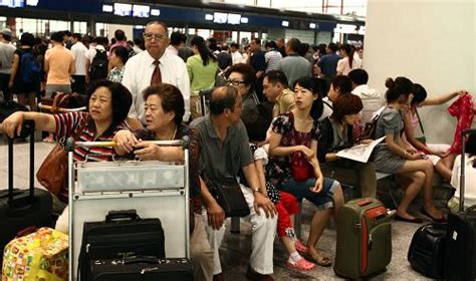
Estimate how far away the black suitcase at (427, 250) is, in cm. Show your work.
Endpoints: (433, 222), (429, 278)
True size ≈ 38.7 cm
Size in the image = √((433 - 429)² + (278 - 222)²) = 56 px
Focal length ≈ 600 px
Depth = focal length × true size / size in the image = 600 × 38.7 / 56 = 414.6 cm
